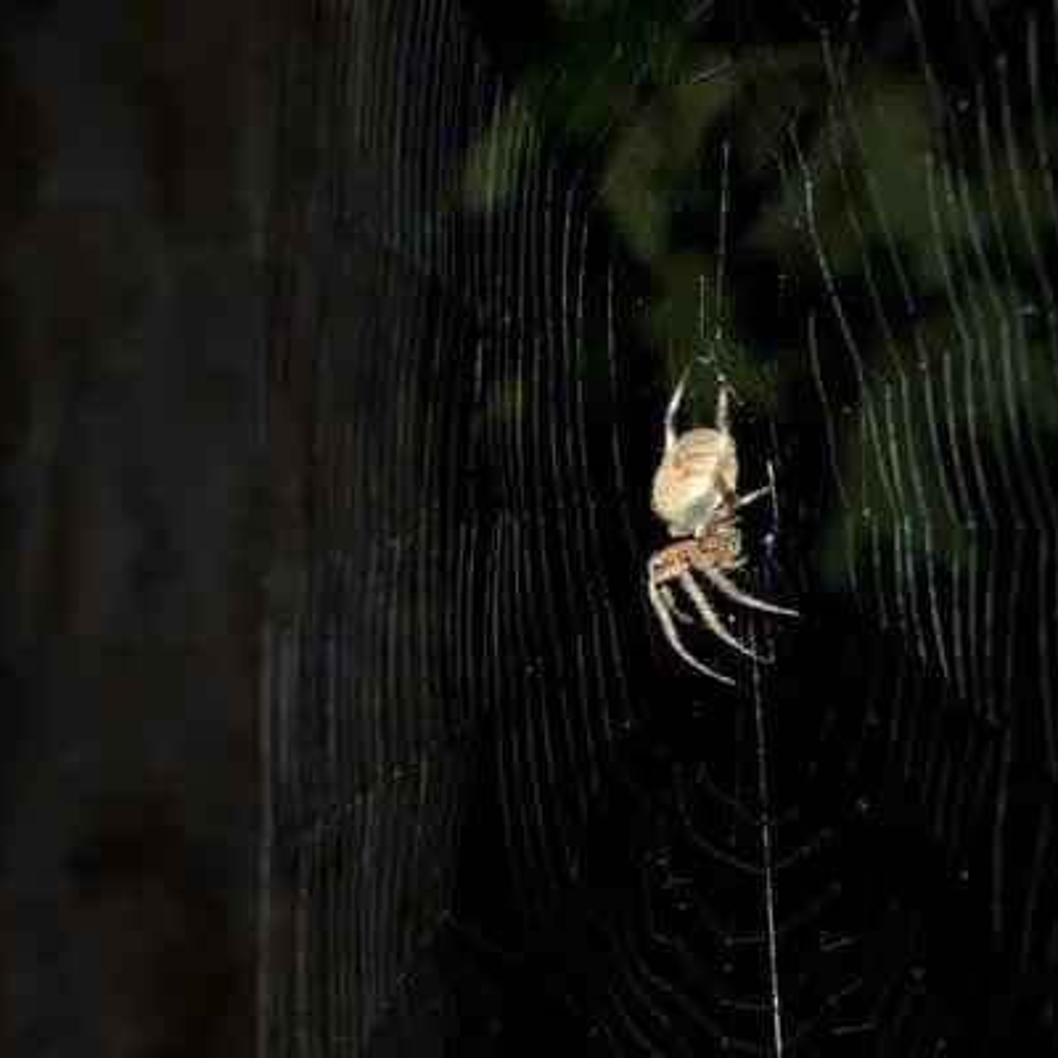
please estimate depth for the spider
Give it in inches. Round it.
14 inches

